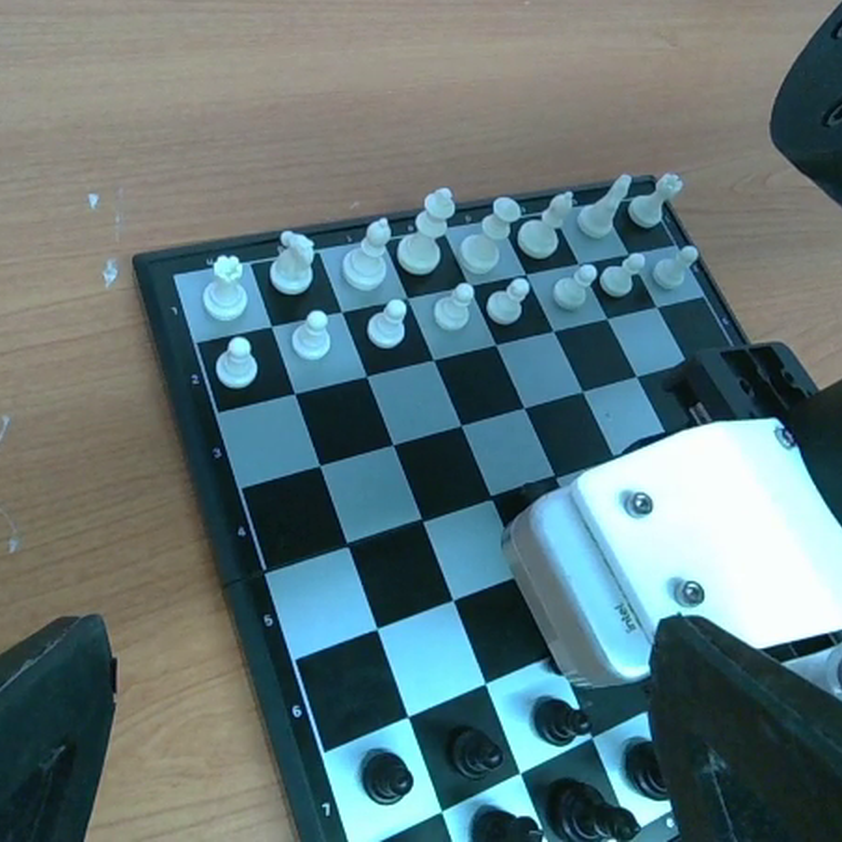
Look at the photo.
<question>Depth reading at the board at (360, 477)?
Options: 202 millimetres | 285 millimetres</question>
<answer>285 millimetres</answer>
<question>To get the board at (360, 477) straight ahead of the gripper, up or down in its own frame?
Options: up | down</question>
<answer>down</answer>
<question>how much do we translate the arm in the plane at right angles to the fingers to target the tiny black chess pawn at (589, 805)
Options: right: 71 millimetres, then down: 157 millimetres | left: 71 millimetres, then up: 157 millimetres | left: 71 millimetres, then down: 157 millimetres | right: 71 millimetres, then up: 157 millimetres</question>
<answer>right: 71 millimetres, then down: 157 millimetres</answer>
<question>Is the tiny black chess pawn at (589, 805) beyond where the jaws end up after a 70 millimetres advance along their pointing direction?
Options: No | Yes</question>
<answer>Yes</answer>
